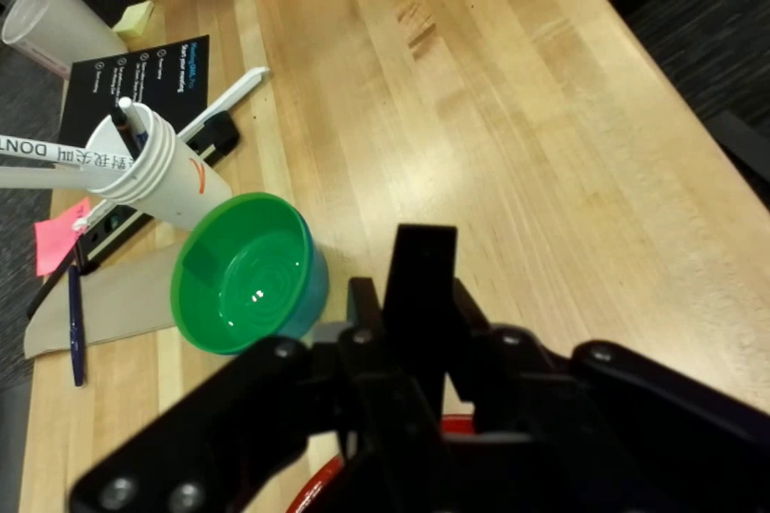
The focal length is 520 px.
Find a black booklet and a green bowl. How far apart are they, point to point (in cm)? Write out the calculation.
Black booklet: at (160, 75), depth ≈ 57.5 cm
Green bowl: at (252, 275), depth ≈ 41.5 cm
Offset in the image plane ≈ 24.5 cm
Depth offset = 57.5 − 41.5 = 16.0 cm
Straight-line distance = √(offset in the image plane² + depth offset²) = √(24.5² + 16.0²) = 29.3 cm
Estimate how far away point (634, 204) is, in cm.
30.1
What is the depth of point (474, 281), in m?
0.335
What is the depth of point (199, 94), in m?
0.552
